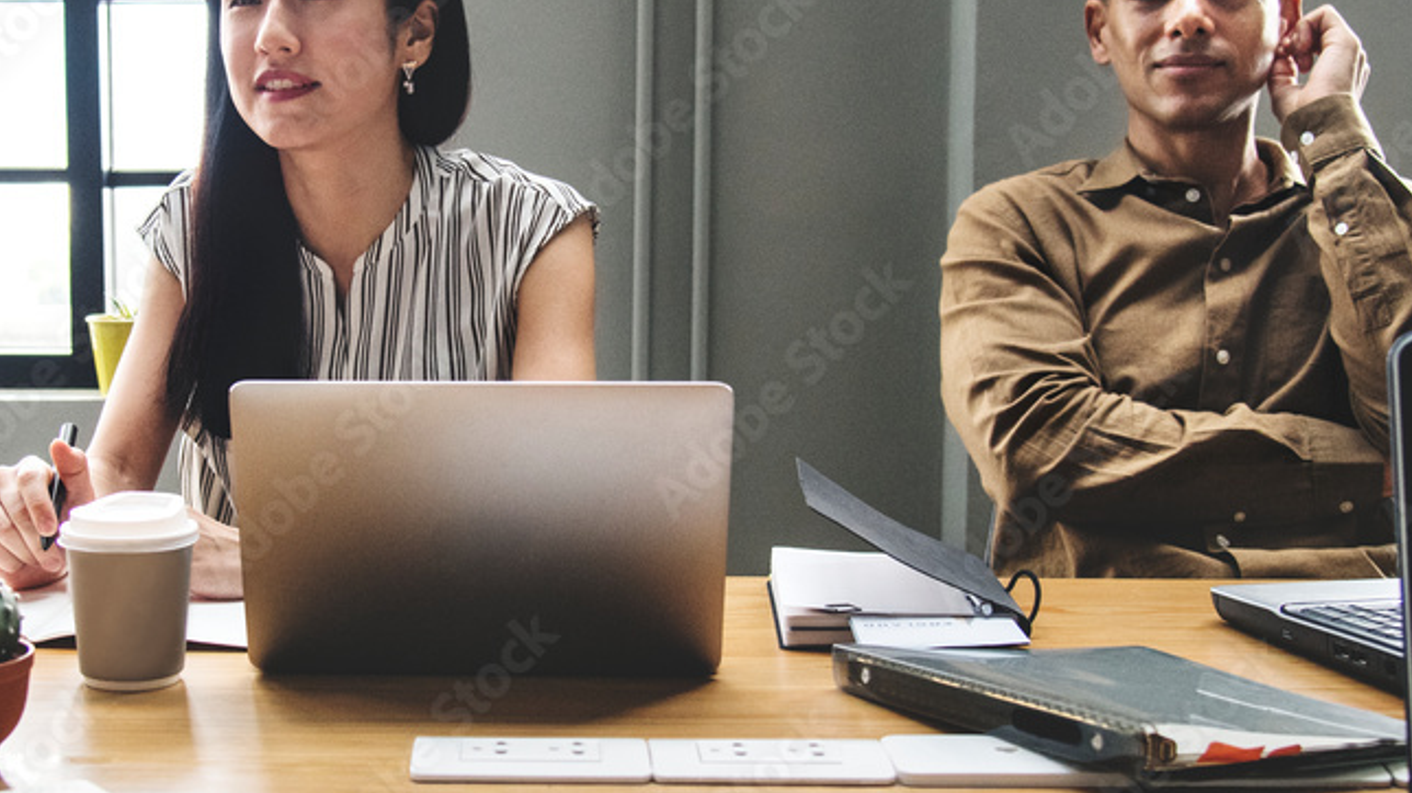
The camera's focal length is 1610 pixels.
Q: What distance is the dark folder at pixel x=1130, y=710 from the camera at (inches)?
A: roughly 35.0 in
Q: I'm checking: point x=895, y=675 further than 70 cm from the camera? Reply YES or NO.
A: YES
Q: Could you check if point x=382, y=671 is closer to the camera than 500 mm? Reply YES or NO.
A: NO
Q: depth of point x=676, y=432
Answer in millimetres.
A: roughly 978 mm
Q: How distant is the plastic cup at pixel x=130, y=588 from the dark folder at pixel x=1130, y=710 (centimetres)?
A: roughly 60.8 cm
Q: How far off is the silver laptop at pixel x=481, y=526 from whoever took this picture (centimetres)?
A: roughly 99.4 cm
